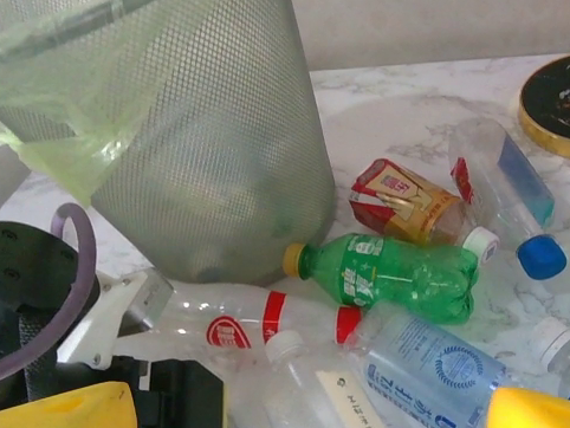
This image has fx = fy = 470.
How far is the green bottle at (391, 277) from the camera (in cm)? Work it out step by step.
Real size ~ 15.5 cm
Endpoints: (284, 263), (470, 288)
Size in the image = sqrt((470 - 284)**2 + (288 - 263)**2) = 188 px
Depth = focal length * real size / size in the image = 470 * 15.5 / 188 = 38.8 cm
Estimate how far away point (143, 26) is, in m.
0.235
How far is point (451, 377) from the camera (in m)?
0.291
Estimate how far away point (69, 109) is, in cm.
25.0
